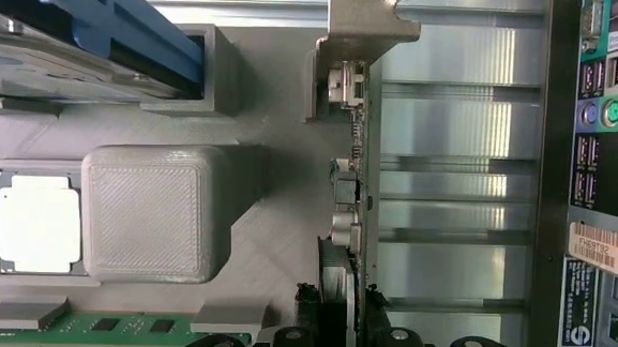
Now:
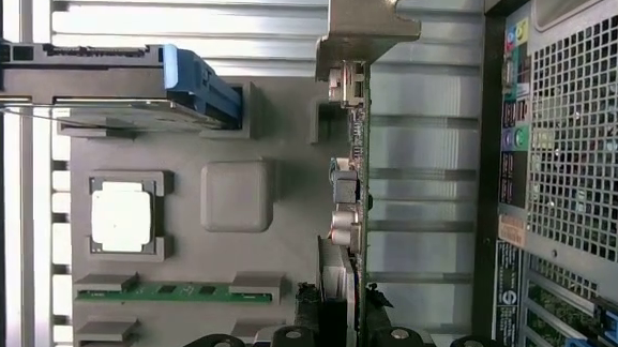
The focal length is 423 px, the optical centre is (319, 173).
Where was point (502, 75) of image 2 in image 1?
[581, 24]
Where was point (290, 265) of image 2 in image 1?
[279, 288]
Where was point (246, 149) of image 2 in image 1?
[216, 129]
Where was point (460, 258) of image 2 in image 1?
[509, 280]
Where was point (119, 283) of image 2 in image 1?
[36, 318]
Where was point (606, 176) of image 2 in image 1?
out of view
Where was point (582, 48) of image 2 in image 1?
out of view
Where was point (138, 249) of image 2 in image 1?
[65, 268]
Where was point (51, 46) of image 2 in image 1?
out of view
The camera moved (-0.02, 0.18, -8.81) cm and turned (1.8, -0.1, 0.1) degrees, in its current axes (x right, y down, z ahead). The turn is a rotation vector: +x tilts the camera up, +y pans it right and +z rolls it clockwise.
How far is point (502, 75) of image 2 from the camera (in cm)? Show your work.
Same point in image 1: (581, 24)
Lens distortion: small
With the camera's turn undone = (581, 24) rotated by (-1.8, 0.1, -0.1) degrees = (579, 38)
Shift in x = 579 - 502 = 77 px
Pixels from centre = 579 - 319 = 260 px
Depth = (focal length * move right - pixels from centre * move ahead) / shift = (423 * (-0.02) - 260 * (-8.81)) / 77 = (-8.46 - (-2290.6)) / 77 = 2282.14 / 77 = 29.6 cm
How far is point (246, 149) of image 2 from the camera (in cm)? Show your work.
Same point in image 1: (216, 129)
Lens distortion: small
With the camera's turn undone = (216, 129) rotated by (-1.8, 0.1, -0.1) degrees = (217, 143)
Shift in x = 217 - 246 = -29 px
Pixels from centre = 217 - 319 = -102 px
Depth = (focal length * move right - pixels from centre * move ahead) / shift = (423 * (-0.02) - (-102) * (-8.81)) / (-29) = (-8.46 - 898.62) / (-29) = -907.08 / (-29) = 31.3 cm
